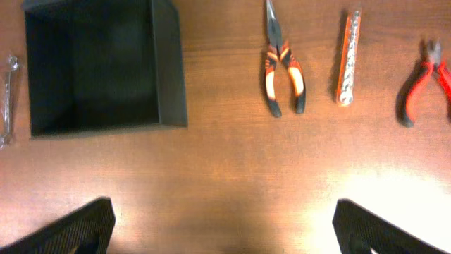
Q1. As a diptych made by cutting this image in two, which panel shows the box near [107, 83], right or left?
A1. left

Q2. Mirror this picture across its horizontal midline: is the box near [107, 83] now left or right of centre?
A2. left

